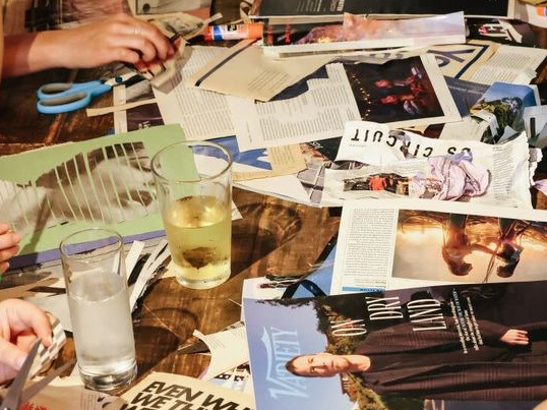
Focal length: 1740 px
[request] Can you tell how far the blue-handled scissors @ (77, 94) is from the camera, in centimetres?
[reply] 162.3 centimetres.
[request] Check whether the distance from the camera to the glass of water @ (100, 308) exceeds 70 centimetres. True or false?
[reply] True.
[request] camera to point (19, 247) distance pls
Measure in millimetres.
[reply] 1429 millimetres.
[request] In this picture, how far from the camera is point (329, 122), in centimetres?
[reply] 155.6 centimetres.
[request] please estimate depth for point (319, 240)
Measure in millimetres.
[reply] 1419 millimetres.
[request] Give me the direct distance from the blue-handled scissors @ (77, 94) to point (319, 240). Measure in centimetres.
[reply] 33.3 centimetres.
